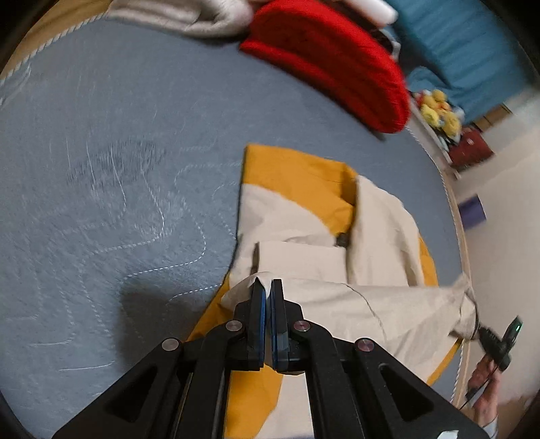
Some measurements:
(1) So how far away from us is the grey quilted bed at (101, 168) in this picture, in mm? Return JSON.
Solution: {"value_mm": 185}
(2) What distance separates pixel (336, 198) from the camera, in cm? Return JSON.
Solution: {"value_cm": 30.7}
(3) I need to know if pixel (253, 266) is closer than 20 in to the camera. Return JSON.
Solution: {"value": true}
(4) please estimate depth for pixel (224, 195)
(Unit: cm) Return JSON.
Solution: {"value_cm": 25.6}
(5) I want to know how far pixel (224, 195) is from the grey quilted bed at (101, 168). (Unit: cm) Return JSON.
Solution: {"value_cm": 16.9}
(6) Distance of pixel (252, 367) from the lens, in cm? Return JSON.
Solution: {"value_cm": 6.4}
